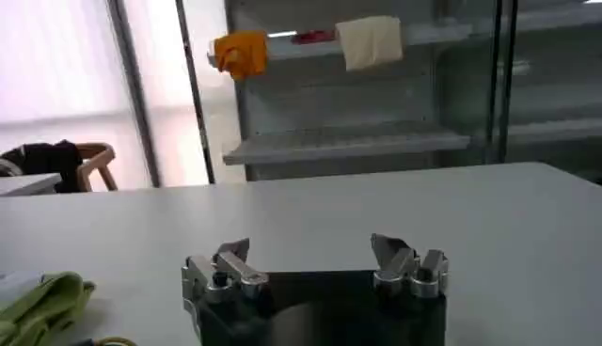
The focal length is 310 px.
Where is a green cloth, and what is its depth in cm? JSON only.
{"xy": [49, 307], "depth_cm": 26.9}
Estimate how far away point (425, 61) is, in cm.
135.3
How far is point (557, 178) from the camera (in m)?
0.490
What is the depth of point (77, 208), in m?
0.593
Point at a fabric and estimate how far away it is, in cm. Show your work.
Location: (371, 34)
Endpoints: (342, 47), (401, 36)
Size in the image = √((401 − 342)² + (47 − 36)²) = 60 px
Physical size ≈ 19.5 cm
Depth = focal length × physical size ÷ size in the image = 310 × 19.5 ÷ 60 = 100.8 cm
